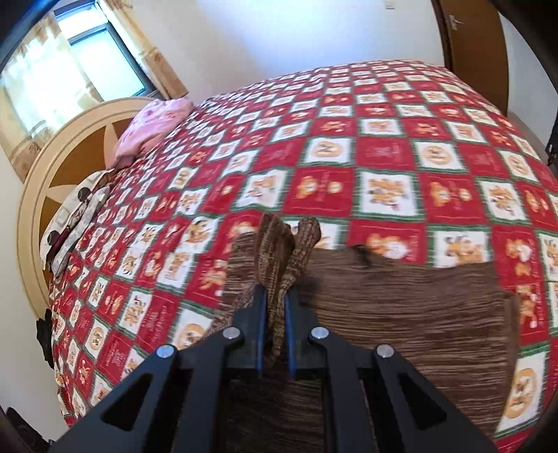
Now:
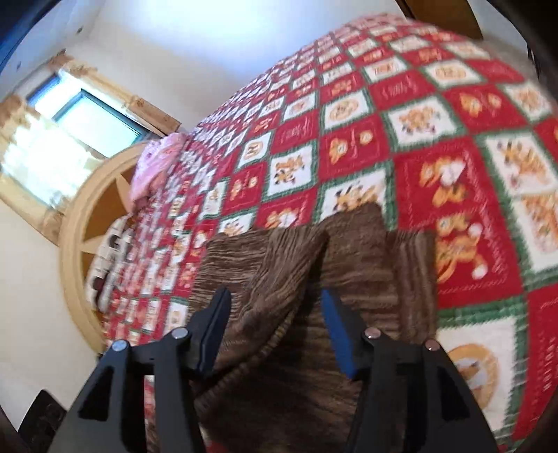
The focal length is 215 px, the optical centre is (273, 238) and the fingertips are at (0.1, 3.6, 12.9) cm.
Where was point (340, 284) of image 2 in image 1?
[481, 326]
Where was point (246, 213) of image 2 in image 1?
[329, 222]
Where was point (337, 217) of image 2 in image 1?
[473, 267]
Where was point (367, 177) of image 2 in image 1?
[472, 234]
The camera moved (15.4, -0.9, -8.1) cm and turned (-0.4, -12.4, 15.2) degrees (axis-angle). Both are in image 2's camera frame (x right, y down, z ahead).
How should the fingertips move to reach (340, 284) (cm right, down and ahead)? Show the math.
In image 1: (481, 326)
Lens distortion: too large to triangulate
Depth ≈ 14.0 cm
Right of the camera ≈ 4.7 cm
Down from the camera ≈ 3.1 cm
Offset = (right, down, depth) - fingertips = (4.7, 3.1, 14.0) - (0.1, 3.6, 12.9) = (4.6, -0.5, 1.1) cm
Is that point where the fingertips would close? maybe
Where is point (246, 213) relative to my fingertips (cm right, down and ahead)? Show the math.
In image 1: (329, 222)
Lens distortion: small
Corrected for the turn = (329, 222) rotated by (0.4, 12.4, -15.2) degrees = (375, 197)
Disparity in x = 375 - 246 = 129 px
Pixels from centre = 375 - 273 = 102 px
Depth = (focal length · move right - pixels from centre · move ahead) / disparity = (215 · 15.4 - 102 · (-8.1)) / 129 = (3311 - (-826.2)) / 129 = 4137.2 / 129 = 32.1 cm
Right of the camera ≈ -4.0 cm
Down from the camera ≈ -3.9 cm
Offset = (right, down, depth) - fingertips = (-4.0, -3.9, 32.1) - (0.1, 3.6, 12.9) = (-4.1, -7.5, 19.2) cm
Is that point where the fingertips would close? no
